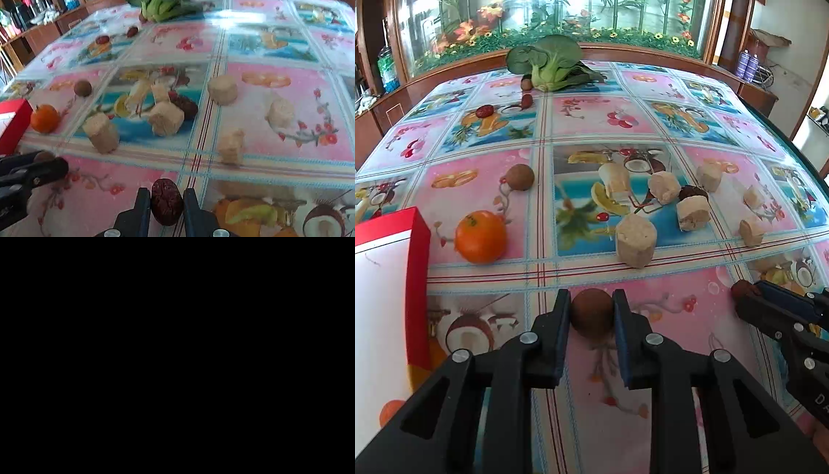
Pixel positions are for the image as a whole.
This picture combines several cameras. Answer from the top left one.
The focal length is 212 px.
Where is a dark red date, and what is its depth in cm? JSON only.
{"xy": [167, 206], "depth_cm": 11.5}
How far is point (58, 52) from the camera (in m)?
0.413
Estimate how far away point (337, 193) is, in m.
0.108
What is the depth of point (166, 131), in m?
0.172
